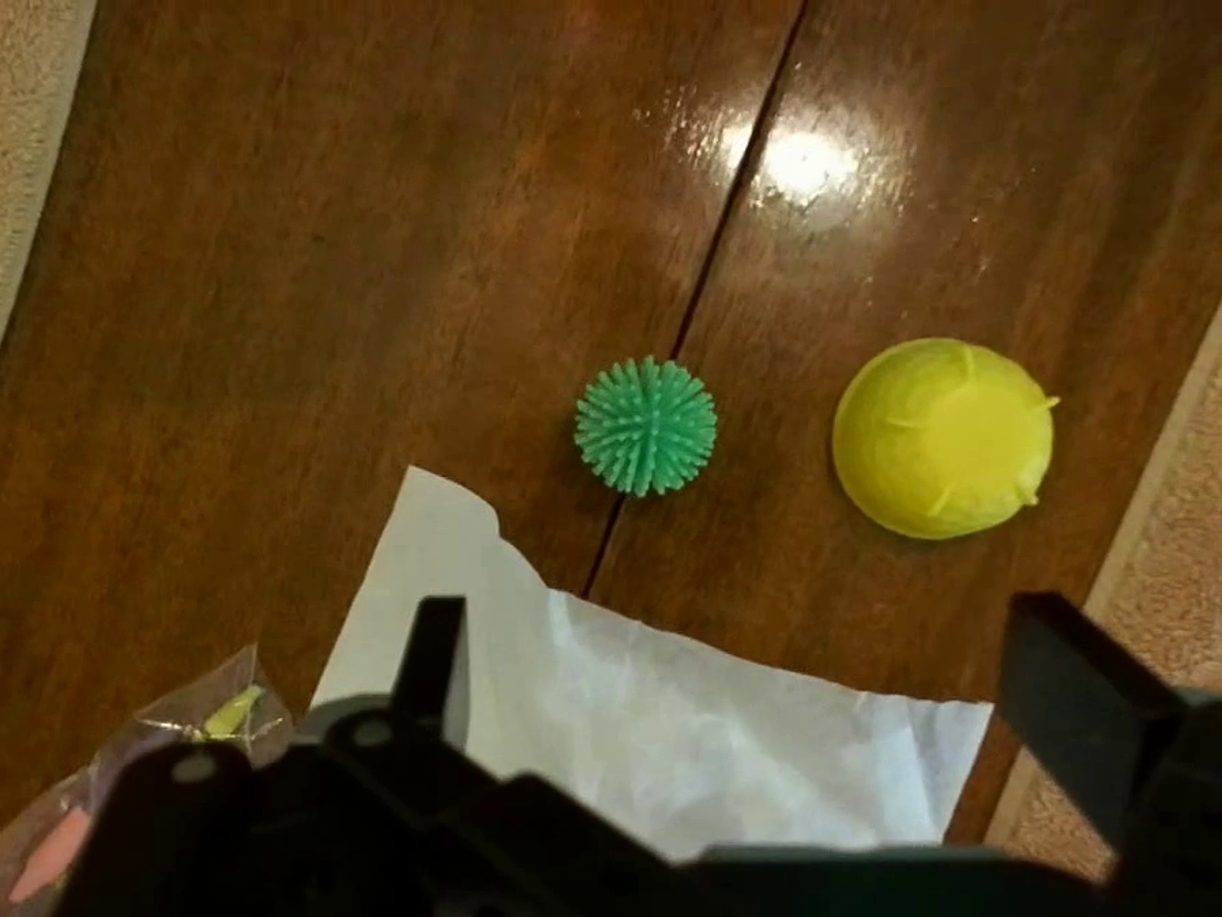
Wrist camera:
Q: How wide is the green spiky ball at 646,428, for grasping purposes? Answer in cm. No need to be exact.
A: Around 4 cm
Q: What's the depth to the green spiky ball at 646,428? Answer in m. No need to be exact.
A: Around 0.26 m
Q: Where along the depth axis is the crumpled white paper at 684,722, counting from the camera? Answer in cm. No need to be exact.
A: Around 27 cm
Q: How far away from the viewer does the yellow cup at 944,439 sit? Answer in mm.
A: Around 257 mm
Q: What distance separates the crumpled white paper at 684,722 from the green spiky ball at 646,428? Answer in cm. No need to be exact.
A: Around 8 cm
